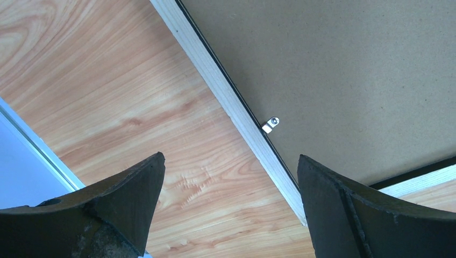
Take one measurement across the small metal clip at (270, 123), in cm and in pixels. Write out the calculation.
Physical span ~ 1.6 cm
Opposite edges: (264, 131), (277, 117)
Apparent span = sqrt((277 - 264)**2 + (131 - 117)**2) = 19 px
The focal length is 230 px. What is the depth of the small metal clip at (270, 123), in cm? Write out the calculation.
Depth = focal length * physical span / apparent span = 230 * 1.6 / 19 = 19.4 cm
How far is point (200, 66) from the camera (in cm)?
18.0
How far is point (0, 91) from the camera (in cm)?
22.6
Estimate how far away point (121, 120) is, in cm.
22.5
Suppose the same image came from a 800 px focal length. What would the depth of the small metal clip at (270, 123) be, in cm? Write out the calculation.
Depth = focal length * physical span / apparent span = 800 * 1.6 / 19 = 67.4 cm
